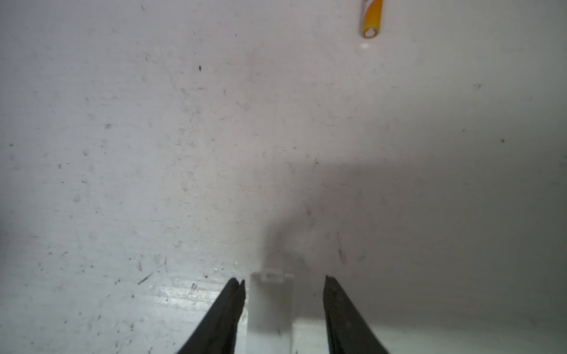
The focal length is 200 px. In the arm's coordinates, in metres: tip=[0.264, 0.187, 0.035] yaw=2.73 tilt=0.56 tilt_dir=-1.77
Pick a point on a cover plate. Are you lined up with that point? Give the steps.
Cover plate: pixel (269, 306)
Spot straight below the gripper: (285, 268)
Offset right in the image: about -0.010 m
Offset up in the image: about -0.021 m
Image right, in the arm's axes = (cos(yaw), sin(yaw)) = (cos(2.73), sin(2.73)) = (-0.916, 0.400)
Image up, in the arm's axes = (-sin(yaw), cos(yaw)) = (-0.400, -0.916)
Move = offset right * image right + offset up * image up = -0.010 * (-0.916, 0.400) + (-0.021) * (-0.400, -0.916) = (0.018, 0.015) m
New position = tip + move = (0.264, 0.187) + (0.018, 0.015) = (0.282, 0.202) m
Distance to move = sqrt(0.018^2 + 0.015^2) = 0.023 m
Lined up (within 0.02 m)? 0.023 >= 0.02, so no
